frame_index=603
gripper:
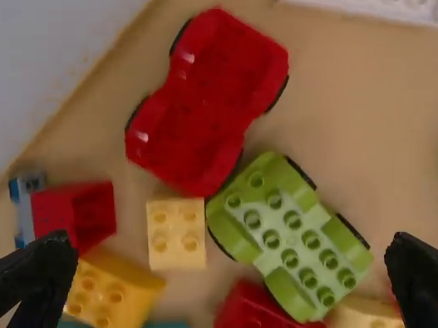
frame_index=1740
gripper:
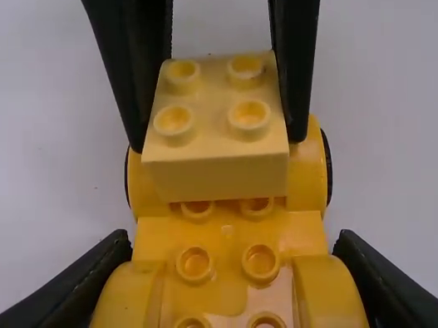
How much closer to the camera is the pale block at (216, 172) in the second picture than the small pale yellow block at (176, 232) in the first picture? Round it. 11cm.
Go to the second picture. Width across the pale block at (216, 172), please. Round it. 3cm.
